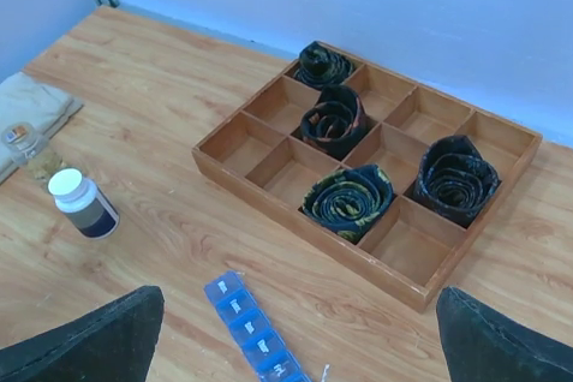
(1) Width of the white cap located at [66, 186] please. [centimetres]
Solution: 3.8
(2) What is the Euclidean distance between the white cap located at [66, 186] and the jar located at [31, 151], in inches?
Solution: 4.2
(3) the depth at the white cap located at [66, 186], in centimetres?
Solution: 52.5
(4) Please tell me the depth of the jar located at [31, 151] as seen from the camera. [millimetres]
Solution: 580
